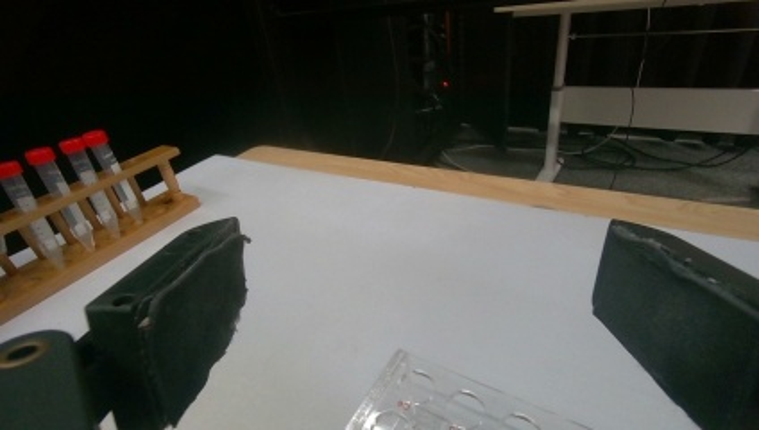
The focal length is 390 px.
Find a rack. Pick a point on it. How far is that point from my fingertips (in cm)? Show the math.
Where the fingertips would meet: pixel (409, 237), depth ≈ 11.2 cm
Rack: pixel (34, 280), depth ≈ 39.9 cm
Forward = object depth - fingertip depth = 39.9 - 11.2 = 28.7 cm
Right of the fingertips ≈ -36.4 cm
Down from the fingertips ≈ 6.2 cm
Straight-line distance = √(forward² + right² + down²) = √(28.7² + (-36.4)² + 6.2²) = 46.8 cm
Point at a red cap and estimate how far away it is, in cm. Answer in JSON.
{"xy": [95, 138], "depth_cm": 41.0}
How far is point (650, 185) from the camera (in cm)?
154.4
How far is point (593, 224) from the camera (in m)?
0.384
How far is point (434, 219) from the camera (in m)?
0.429
